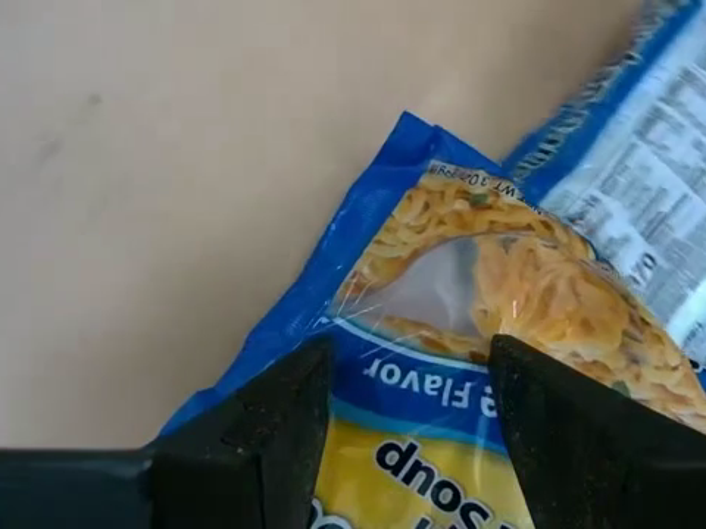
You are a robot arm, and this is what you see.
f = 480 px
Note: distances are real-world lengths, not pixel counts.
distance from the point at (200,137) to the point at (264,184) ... 2.1 cm
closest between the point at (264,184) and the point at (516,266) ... the point at (516,266)
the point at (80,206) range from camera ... 12.4 cm
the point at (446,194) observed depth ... 12.3 cm
